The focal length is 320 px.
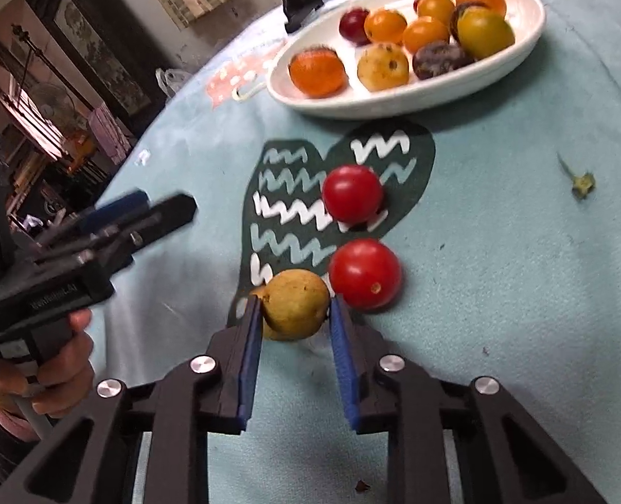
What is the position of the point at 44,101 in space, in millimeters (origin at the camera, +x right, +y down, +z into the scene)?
(-1933, -1045, 1482)

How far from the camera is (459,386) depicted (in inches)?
2.98

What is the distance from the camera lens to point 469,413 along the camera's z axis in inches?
2.61

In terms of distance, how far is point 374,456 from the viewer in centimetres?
9.9

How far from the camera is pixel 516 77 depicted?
5.95 inches

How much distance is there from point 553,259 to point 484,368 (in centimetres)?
5.1

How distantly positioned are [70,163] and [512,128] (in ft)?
12.743

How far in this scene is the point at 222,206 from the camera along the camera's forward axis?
0.795 ft

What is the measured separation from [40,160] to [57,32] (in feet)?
9.260

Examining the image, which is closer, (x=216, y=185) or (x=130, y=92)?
(x=216, y=185)

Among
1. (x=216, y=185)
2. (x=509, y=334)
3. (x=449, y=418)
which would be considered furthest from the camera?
(x=216, y=185)

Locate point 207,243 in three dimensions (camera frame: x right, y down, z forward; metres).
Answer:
(-0.076, -0.005, 0.227)

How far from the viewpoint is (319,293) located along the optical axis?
118mm

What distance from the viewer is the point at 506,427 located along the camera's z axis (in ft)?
0.190

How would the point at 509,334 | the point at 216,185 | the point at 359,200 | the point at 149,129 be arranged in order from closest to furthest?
the point at 509,334 < the point at 359,200 < the point at 216,185 < the point at 149,129

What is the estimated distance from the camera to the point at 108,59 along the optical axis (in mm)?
1206

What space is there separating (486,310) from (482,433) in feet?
0.203

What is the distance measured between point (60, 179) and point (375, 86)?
4.352 meters

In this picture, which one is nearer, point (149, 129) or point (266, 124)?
point (266, 124)

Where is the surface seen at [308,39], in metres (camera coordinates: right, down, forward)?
(0.000, -0.231, 0.290)

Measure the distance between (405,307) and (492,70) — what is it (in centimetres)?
13.3

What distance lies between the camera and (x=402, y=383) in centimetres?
7.4

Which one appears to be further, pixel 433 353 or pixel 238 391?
pixel 433 353
